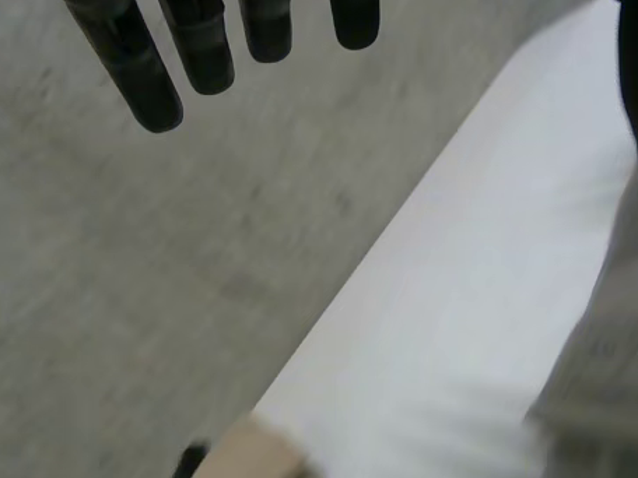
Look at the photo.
am i right that the point at column 392, row 396 is further from camera than the point at column 130, row 158
nope
Check whether the distance from the camera to the point at column 192, row 189 is below 30cm.
nope
Along the viewing direction, how far away is the point at column 149, row 425 (cm)?
63.2cm
Give the depth of the point at column 428, row 461 relative to the camera. I need it in cm.
33.2cm
